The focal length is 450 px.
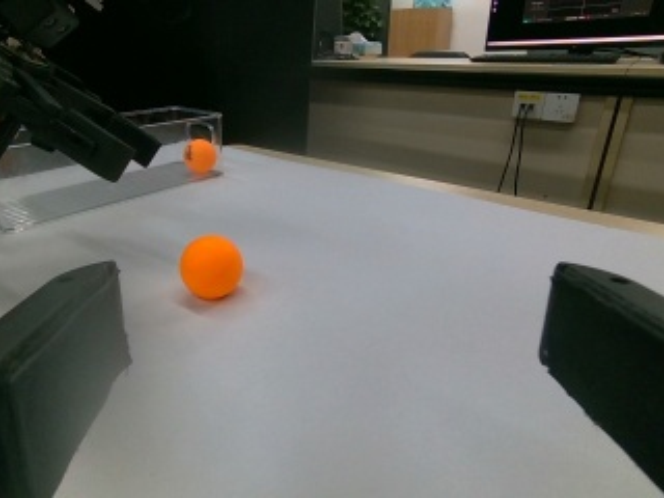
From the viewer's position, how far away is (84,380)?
73 millimetres

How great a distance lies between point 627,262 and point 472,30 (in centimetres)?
259.7

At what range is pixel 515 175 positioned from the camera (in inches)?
59.43

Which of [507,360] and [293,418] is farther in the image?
[507,360]

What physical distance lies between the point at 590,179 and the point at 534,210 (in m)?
1.105

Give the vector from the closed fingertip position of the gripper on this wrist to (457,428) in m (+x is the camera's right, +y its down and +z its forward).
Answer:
(0.054, 0.067, 0.082)

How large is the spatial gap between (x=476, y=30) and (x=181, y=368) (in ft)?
9.133

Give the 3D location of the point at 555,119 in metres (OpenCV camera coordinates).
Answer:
(0.646, -0.379, 1.378)

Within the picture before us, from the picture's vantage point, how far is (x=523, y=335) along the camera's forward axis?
25.8 centimetres

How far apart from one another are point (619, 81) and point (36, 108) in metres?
1.449

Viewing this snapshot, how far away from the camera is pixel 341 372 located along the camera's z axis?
0.224 meters

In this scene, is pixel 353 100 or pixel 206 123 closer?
pixel 206 123

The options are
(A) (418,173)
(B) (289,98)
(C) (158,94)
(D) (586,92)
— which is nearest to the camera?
(C) (158,94)

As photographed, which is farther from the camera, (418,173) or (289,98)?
(418,173)

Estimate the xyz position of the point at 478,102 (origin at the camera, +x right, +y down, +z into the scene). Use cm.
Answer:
(46.7, -47.2, 150.2)

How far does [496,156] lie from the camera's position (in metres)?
1.521

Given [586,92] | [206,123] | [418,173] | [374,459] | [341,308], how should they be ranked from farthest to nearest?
[418,173] > [586,92] > [206,123] > [341,308] > [374,459]

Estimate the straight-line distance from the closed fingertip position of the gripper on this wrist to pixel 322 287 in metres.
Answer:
0.187

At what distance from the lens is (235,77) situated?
107.3cm

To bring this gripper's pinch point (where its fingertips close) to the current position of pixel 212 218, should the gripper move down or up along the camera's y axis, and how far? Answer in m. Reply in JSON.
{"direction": "up", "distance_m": 0.036}

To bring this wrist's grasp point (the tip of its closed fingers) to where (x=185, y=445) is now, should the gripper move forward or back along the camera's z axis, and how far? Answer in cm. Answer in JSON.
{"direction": "forward", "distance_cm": 6.7}

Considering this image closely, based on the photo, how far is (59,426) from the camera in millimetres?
66

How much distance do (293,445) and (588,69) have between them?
4.685ft

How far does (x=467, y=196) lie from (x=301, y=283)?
0.253m

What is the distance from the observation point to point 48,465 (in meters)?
0.063

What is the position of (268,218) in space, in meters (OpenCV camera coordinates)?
(-0.058, -0.027, 0.408)

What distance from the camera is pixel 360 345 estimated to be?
0.799ft
